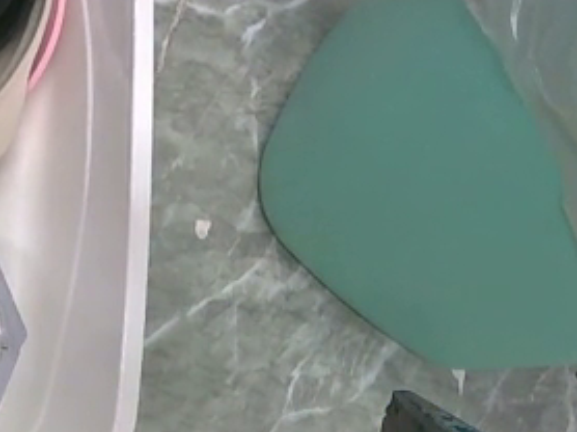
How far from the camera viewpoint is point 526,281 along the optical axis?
337 mm

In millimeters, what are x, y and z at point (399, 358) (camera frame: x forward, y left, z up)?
(453, -60, -79)

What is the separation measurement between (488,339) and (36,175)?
0.22 m

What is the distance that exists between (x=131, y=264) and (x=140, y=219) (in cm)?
1.8

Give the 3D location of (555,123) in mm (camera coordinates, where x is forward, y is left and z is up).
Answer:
(272, -82, 28)

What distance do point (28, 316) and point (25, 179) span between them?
2.41 inches

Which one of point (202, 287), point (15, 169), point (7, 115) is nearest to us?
point (7, 115)

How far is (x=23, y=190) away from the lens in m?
0.35

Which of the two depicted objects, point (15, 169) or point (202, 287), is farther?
point (202, 287)

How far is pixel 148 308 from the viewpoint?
1.239ft

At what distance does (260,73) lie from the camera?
44.9 centimetres

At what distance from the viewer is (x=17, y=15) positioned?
0.34 meters

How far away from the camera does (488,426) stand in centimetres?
47.6

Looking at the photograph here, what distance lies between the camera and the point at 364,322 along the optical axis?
0.45m

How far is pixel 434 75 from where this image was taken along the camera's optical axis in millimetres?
312

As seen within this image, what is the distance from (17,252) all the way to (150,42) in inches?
4.16

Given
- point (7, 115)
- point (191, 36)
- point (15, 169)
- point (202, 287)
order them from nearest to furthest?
point (7, 115) → point (15, 169) → point (202, 287) → point (191, 36)

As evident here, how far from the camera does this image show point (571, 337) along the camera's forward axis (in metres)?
0.36

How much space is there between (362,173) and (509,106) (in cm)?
8.3

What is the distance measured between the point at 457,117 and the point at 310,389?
0.560ft

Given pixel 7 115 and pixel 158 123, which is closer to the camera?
pixel 7 115

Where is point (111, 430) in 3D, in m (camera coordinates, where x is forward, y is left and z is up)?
(0.272, 0.061, -0.075)
